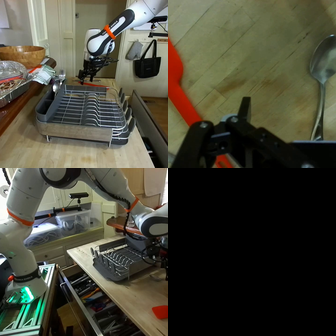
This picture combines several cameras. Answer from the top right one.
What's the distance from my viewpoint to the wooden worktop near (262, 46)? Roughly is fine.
around 22 cm

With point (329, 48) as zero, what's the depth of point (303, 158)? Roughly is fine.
around -13 cm

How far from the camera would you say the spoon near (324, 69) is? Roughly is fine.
around 22 cm

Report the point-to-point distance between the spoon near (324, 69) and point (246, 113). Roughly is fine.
around 14 cm

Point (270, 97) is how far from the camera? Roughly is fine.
around 24 cm

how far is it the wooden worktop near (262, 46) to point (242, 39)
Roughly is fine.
around 3 cm

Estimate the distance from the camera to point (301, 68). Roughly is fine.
around 23 cm

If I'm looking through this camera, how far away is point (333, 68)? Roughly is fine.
around 22 cm

